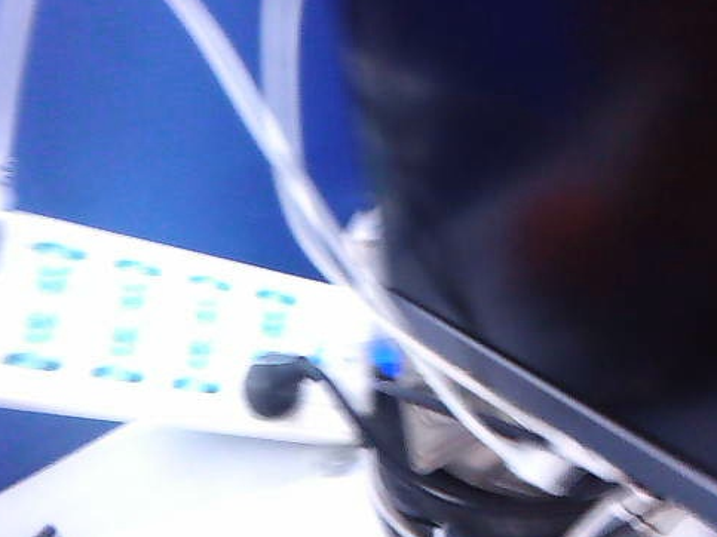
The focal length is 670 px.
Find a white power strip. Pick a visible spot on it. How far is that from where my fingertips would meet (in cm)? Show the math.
Where the fingertips would meet: at (249, 533), depth ≈ 9.6 cm
White power strip: at (55, 316), depth ≈ 36.6 cm
Ahead = object depth − fingertip depth = 36.6 − 9.6 = 27.0 cm
Right of the fingertips ≈ -13.0 cm
Down from the fingertips ≈ -1.2 cm
Distance = √(ahead² + right² + down²) = √(27.0² + (-13.0)² + (-1.2)²) = 30.0 cm
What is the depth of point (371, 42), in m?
0.184
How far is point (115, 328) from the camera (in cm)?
37.8
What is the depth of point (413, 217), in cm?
20.9
